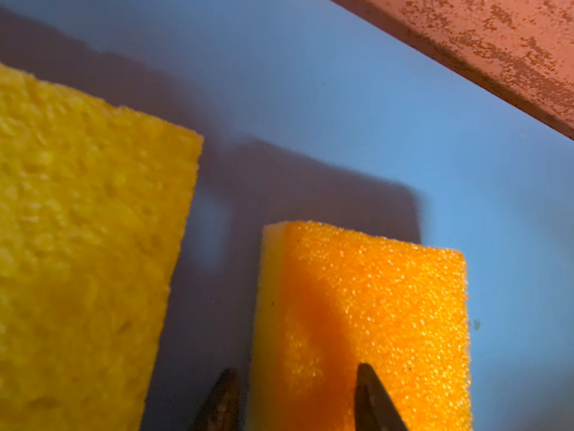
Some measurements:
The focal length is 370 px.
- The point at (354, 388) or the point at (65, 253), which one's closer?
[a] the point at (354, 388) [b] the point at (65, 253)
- b
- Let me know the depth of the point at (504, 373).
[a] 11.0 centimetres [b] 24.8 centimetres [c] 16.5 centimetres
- c
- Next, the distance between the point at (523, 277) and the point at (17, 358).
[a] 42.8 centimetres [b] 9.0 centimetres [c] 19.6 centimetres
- c
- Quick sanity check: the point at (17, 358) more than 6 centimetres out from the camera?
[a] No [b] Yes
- b
